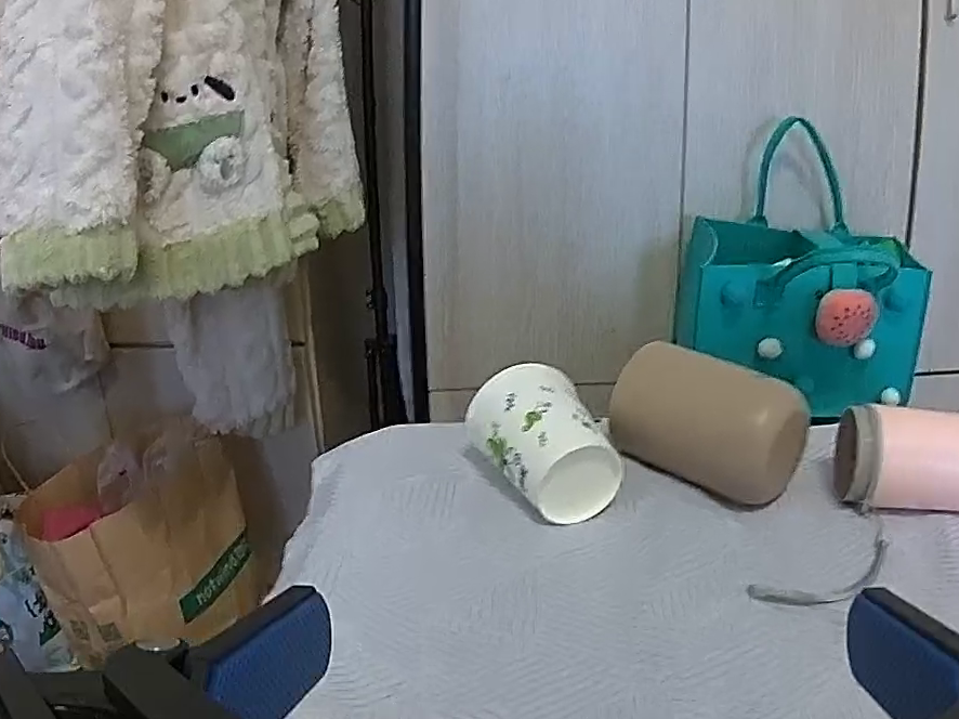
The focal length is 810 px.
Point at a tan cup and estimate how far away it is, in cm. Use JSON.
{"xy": [707, 439], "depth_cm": 46.6}
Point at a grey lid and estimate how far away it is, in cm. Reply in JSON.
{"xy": [859, 457], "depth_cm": 44.4}
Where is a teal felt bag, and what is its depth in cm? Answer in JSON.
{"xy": [804, 317], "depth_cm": 89.9}
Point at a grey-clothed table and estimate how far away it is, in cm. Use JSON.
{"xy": [572, 637], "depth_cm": 35.7}
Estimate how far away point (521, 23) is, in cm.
91.6
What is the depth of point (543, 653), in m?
0.346
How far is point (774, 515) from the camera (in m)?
0.458
